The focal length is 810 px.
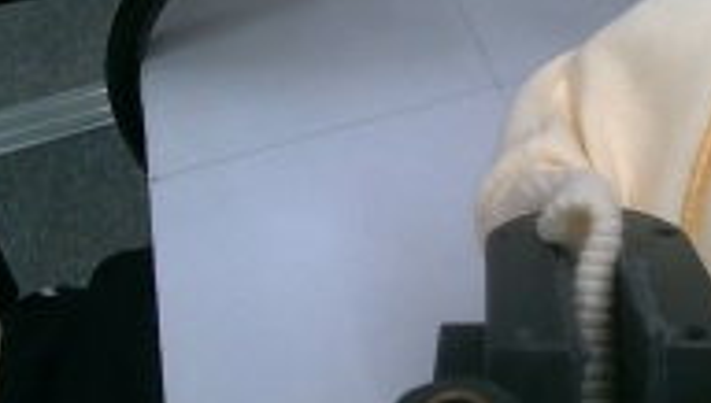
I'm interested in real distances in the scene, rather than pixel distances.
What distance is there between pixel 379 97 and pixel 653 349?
0.189 metres

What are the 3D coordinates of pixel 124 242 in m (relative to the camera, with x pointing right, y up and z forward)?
(-0.286, -0.053, 1.092)

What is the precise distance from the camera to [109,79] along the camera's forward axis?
300mm

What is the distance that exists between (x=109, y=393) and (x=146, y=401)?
0.050 feet

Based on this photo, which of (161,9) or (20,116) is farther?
(20,116)

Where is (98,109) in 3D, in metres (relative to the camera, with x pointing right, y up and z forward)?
(-0.355, 0.130, 1.233)

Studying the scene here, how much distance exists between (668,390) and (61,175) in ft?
3.890

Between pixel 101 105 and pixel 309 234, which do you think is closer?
pixel 309 234

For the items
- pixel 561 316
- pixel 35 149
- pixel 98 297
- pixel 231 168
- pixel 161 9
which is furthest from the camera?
pixel 35 149

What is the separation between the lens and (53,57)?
1.344 metres

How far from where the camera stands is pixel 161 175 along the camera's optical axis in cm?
25.3

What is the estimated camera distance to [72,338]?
0.332 m

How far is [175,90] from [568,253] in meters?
0.199

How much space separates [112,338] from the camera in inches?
12.85

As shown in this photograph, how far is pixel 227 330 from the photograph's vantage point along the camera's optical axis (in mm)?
214

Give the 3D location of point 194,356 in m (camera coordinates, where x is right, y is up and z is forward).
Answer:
(-0.039, -0.039, 0.211)

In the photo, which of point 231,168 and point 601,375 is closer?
point 601,375

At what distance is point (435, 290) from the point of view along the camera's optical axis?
0.208m

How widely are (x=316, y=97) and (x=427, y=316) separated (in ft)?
0.294

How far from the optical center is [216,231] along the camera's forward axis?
0.773 feet

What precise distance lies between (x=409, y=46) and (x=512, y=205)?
0.156m

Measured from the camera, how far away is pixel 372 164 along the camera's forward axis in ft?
0.785

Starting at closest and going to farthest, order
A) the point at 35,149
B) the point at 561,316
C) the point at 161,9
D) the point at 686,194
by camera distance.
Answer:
the point at 561,316 → the point at 686,194 → the point at 161,9 → the point at 35,149
